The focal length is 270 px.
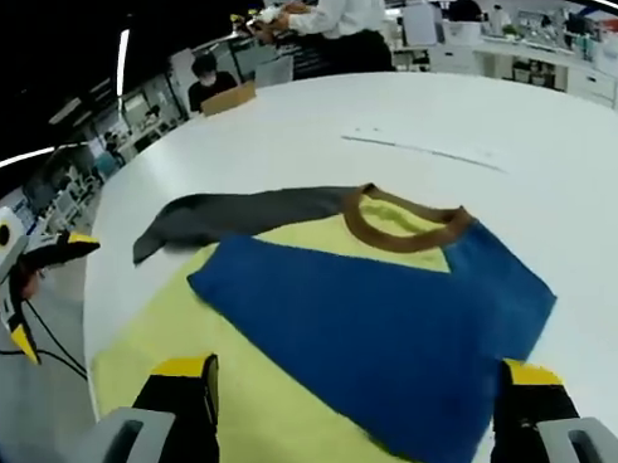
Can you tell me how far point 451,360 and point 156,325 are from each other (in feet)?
0.940

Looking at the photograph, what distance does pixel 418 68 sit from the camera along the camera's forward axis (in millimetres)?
2099

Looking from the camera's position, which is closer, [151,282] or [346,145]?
[151,282]

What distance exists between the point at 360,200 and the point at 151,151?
1404 millimetres

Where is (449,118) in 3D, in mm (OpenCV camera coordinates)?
(251, -212, 411)

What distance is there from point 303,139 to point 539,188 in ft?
1.389

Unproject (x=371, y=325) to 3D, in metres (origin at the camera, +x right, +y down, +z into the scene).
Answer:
(0.043, 0.067, 0.177)

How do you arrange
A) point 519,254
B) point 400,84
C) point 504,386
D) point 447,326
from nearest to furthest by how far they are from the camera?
point 504,386, point 447,326, point 519,254, point 400,84

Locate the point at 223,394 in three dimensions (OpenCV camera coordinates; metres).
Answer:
(-0.072, 0.124, 0.173)

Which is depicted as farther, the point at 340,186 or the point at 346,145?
the point at 346,145

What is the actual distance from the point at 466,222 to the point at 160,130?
5.380 meters

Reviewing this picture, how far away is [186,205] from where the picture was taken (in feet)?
1.394

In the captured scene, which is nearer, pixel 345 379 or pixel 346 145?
pixel 345 379

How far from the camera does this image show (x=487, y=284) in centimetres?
16.4

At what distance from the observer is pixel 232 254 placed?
0.280 m

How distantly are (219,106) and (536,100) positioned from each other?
1.358 meters

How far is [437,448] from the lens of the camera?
0.322 feet

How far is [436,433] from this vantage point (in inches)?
4.16

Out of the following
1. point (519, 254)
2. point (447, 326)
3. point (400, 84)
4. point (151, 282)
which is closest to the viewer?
point (447, 326)

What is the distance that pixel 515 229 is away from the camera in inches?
7.70

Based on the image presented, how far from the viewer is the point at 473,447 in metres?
0.088

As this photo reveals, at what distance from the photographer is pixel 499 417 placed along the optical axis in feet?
0.192

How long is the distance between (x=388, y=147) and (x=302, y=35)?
1.297 m
